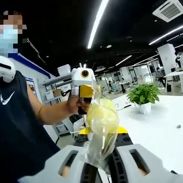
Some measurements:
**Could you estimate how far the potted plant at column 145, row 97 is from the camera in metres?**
roughly 0.65 meters

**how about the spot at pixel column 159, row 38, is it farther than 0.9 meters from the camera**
yep

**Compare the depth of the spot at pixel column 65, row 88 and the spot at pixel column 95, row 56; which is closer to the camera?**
the spot at pixel column 65, row 88

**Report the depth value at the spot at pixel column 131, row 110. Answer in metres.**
roughly 0.95 meters

